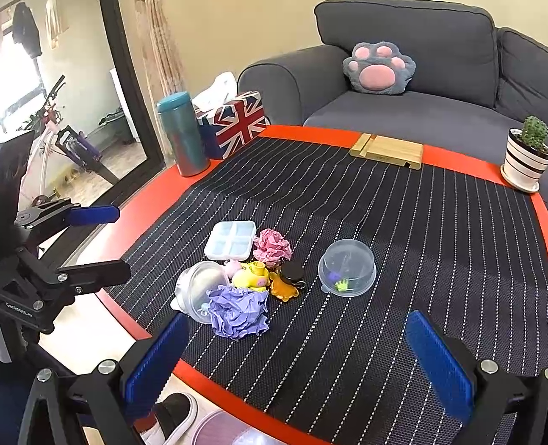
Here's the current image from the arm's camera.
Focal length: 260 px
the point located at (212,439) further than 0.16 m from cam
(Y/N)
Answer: Y
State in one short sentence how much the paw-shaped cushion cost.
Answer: I can't tell the cushion's price from the photo.
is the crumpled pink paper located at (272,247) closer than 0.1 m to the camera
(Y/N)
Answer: N
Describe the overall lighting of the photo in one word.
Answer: Bright
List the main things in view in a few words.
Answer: Sofa, paw cushion, table, tissue box, bottle, cactus, crumpled paper, clear containers, bicycle, robot grippers
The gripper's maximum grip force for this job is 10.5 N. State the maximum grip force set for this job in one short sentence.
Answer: The maximum grip force is 10.5 N.
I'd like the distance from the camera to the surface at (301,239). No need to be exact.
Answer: Approx. 0.31 m
